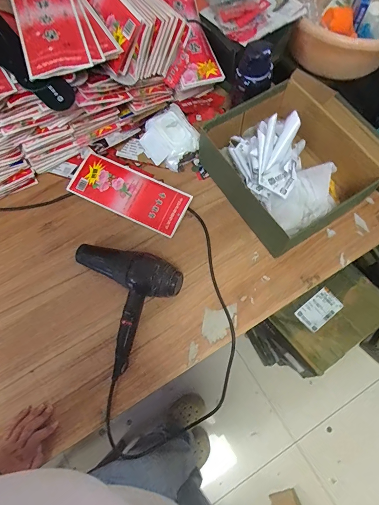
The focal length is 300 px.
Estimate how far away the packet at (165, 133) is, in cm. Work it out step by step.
Edges: (145, 122), (179, 166)
Real size ~ 13.8 cm
Size in pixels = sqrt((179 - 145)**2 + (166 - 122)**2) = 56 px
Depth = focal length * real size / size in pixels = 300 * 13.8 / 56 = 73.9 cm
